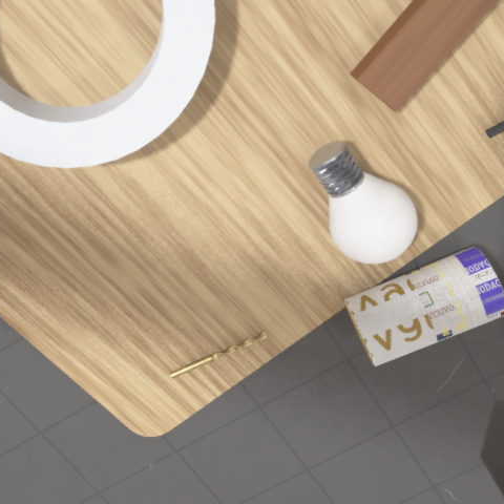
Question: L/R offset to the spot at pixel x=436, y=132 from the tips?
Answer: About 0.115 m to the right, I think.

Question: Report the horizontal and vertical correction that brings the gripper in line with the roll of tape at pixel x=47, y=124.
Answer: Move the gripper 0.046 m to the left and 0.010 m up.

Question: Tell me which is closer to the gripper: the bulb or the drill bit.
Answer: Should be the bulb.

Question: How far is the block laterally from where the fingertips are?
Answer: Roughly 0.096 m to the right for the block.

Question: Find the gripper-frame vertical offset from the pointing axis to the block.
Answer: 0.036 m up in the wrist view.

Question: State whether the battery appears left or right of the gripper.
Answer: Hmm, right.

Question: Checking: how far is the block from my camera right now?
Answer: It's 0.275 m away.

